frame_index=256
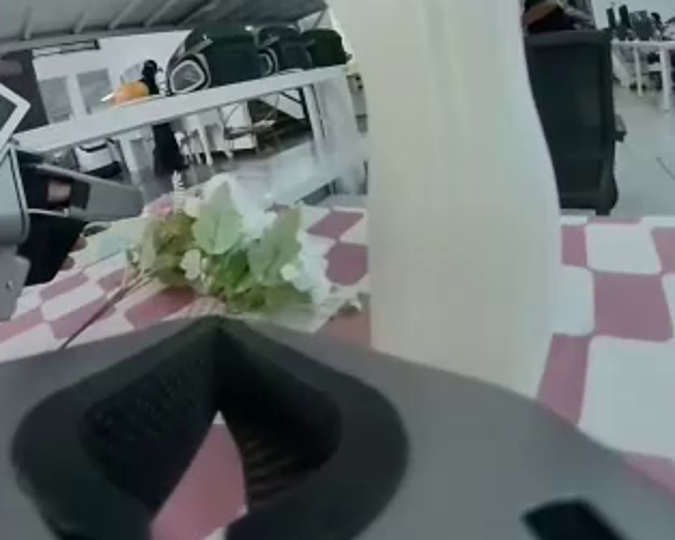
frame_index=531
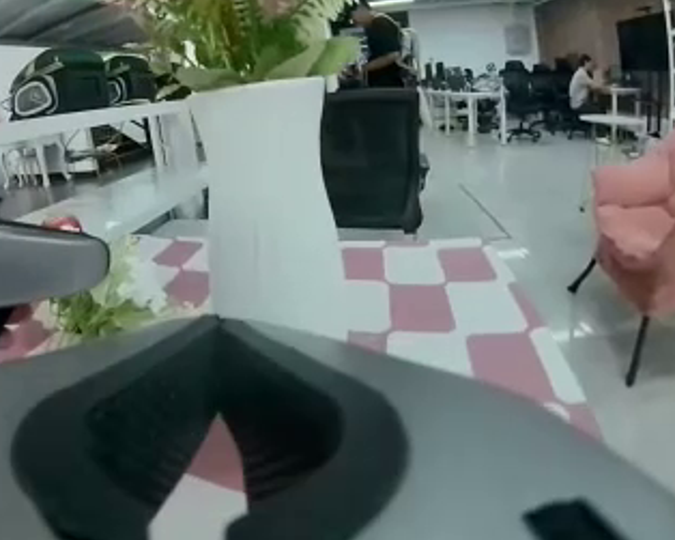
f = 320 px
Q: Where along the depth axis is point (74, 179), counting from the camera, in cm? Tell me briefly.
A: I'd say 307.7 cm.
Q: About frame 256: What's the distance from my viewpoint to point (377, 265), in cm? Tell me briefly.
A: It's about 15.8 cm away.
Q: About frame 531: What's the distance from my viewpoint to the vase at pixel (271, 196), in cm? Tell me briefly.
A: 15.8 cm.
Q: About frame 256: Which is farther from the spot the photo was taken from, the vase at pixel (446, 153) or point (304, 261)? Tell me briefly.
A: Point (304, 261) is more distant.
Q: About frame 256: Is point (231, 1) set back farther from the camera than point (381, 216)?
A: yes
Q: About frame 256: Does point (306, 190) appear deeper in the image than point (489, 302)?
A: yes
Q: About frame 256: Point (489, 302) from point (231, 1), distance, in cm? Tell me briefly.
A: Around 147.6 cm, point to point.
